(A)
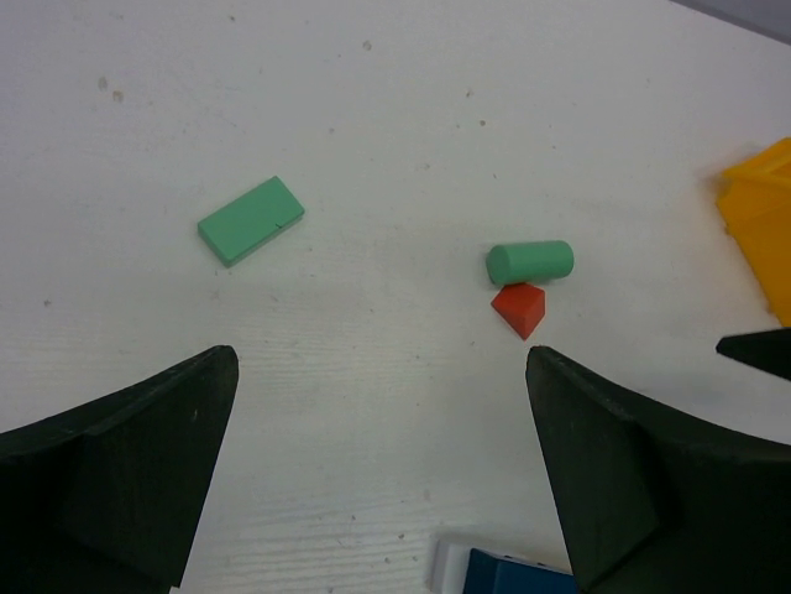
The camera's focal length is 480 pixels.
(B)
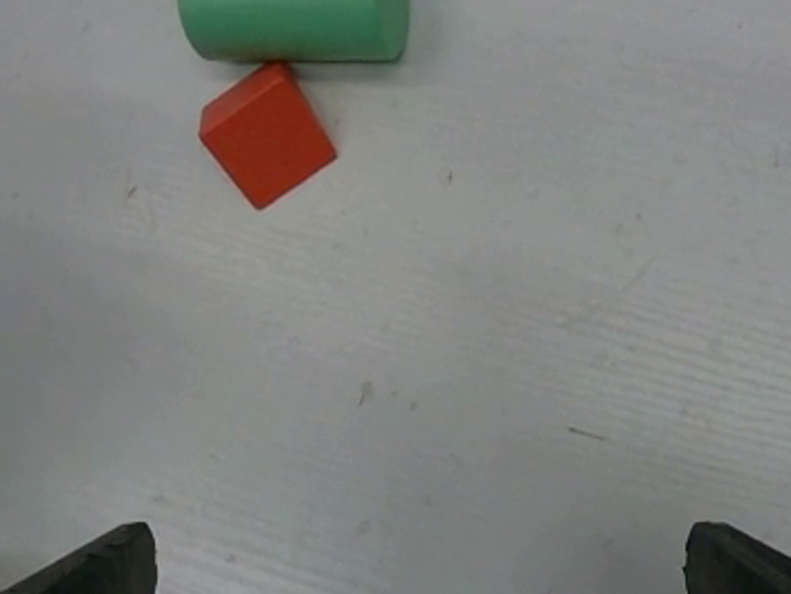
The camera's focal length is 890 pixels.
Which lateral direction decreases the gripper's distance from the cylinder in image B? left
